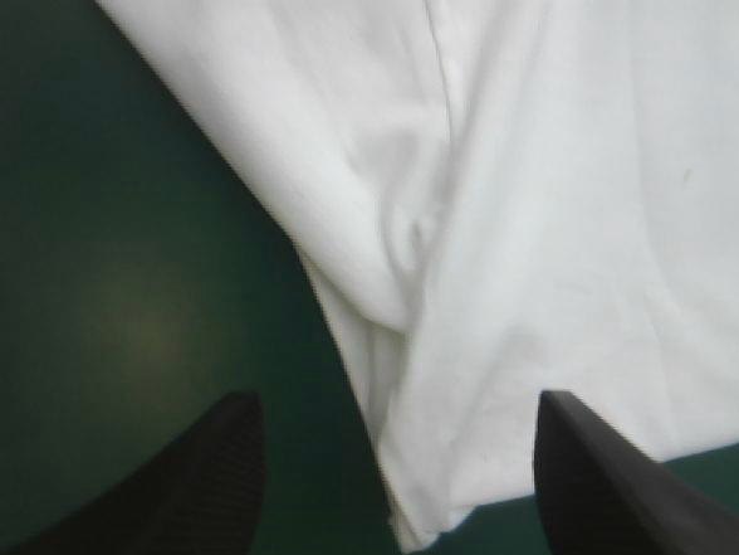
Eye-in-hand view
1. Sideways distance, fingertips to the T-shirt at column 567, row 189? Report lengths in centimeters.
Maybe 6.5 centimeters to the right.
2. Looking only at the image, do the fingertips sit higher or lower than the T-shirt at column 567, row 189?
The fingertips are lower in the image.
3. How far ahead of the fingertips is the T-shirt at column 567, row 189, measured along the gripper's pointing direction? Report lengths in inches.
5.3 inches.
